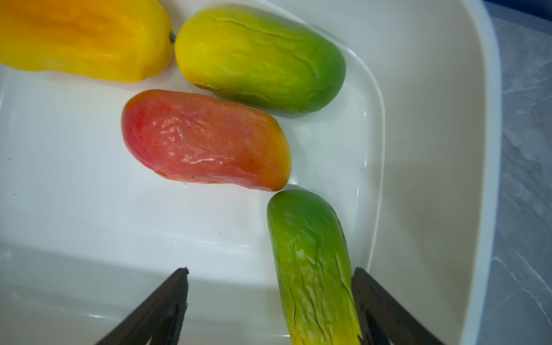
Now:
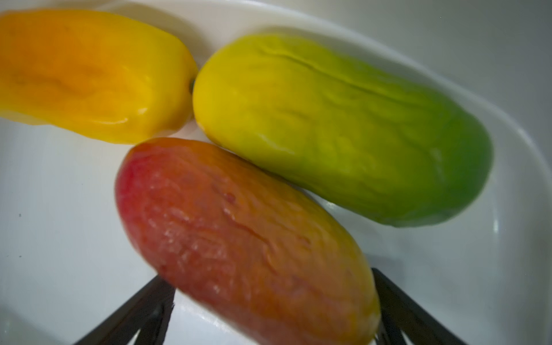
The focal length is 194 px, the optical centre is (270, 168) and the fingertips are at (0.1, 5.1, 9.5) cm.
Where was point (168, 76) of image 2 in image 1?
[156, 25]
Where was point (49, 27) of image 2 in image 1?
out of view
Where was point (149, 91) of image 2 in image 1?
[144, 34]
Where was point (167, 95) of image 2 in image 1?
[156, 40]
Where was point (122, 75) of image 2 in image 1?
[123, 22]
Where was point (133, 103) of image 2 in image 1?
[132, 42]
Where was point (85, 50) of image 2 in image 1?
[94, 3]
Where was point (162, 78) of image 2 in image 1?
[152, 27]
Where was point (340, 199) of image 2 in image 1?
[271, 97]
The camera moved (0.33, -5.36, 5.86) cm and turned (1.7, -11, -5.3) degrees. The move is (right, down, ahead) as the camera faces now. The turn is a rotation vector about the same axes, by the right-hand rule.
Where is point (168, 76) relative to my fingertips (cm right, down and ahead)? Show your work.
Same point in image 1: (156, 25)
Lens distortion: small
Corrected for the turn = (156, 25) rotated by (-1.7, 11, 5.3) degrees = (215, 37)
Shift in x = 215 − 168 = 47 px
Pixels from centre = 215 − 270 = -55 px
Depth = (focal length × move right − pixels from centre × move ahead) ÷ shift = (194 × 0.33 − (-55) × 5.86) ÷ 47 = (64.02 − (-322.3)) ÷ 47 = 386.32 ÷ 47 = 8.2 cm
Right of the camera ≈ -4.3 cm
Down from the camera ≈ -3.6 cm
Offset = (right, down, depth) − fingertips = (-4.3, -3.6, 8.2) − (0.1, 5.1, 9.5) = (-4.4, -8.7, -1.3) cm
Would closing now pinch that exact spot? no
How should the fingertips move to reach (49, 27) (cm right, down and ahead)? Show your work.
Same point in image 1: out of view, so can't triangulate
Depth ≈ 8.5 cm
Right of the camera ≈ -9.7 cm
Down from the camera ≈ -5.8 cm
Offset = (right, down, depth) − fingertips = (-9.7, -5.8, 8.5) − (0.1, 5.1, 9.5) = (-9.8, -10.9, -1.0) cm
Would closing now pinch that exact spot? no
